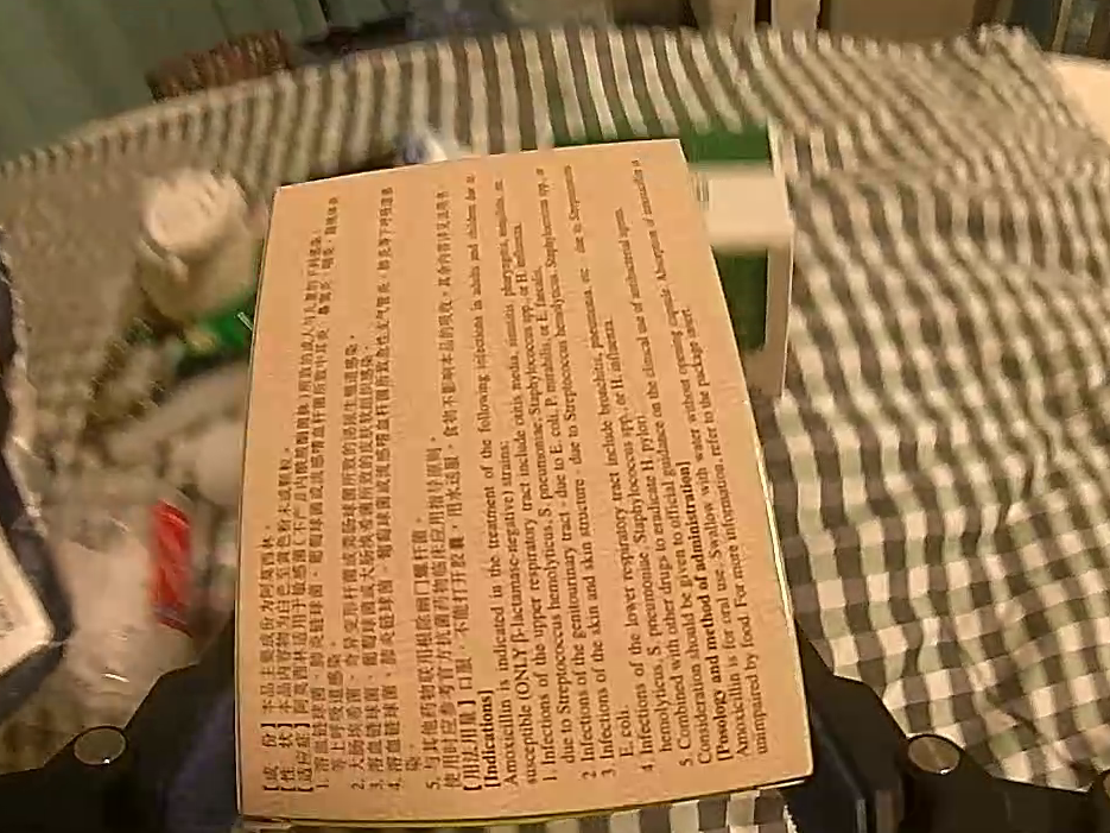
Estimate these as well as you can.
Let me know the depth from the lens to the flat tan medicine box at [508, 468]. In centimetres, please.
Approximately 9.0 centimetres.

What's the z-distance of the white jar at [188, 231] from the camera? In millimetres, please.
Approximately 310 millimetres.

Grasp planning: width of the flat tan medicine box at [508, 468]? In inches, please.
Approximately 2.6 inches.

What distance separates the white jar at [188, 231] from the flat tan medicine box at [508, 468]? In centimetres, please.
Approximately 28.1 centimetres.

